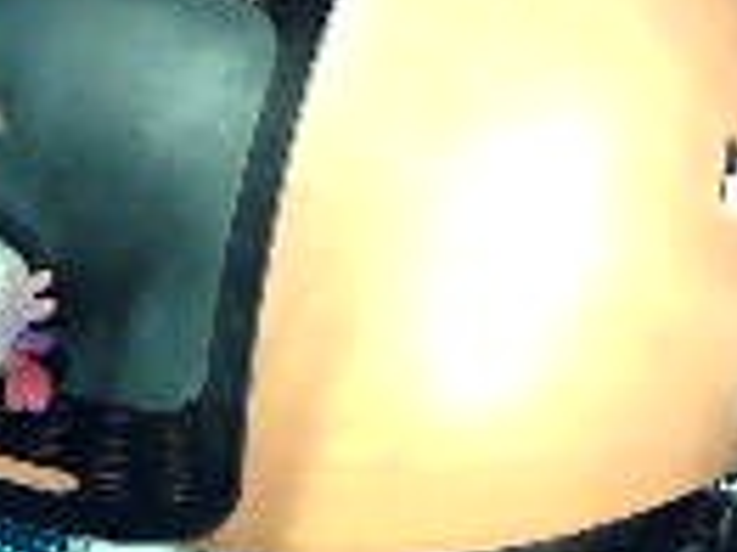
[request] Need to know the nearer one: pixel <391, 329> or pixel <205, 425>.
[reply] Pixel <205, 425>
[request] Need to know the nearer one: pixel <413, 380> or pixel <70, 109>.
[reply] Pixel <70, 109>
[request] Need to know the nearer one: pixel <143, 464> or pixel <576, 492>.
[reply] Pixel <143, 464>
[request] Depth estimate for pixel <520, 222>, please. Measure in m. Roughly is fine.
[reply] 0.43 m
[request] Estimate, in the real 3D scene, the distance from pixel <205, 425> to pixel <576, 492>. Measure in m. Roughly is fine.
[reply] 0.51 m
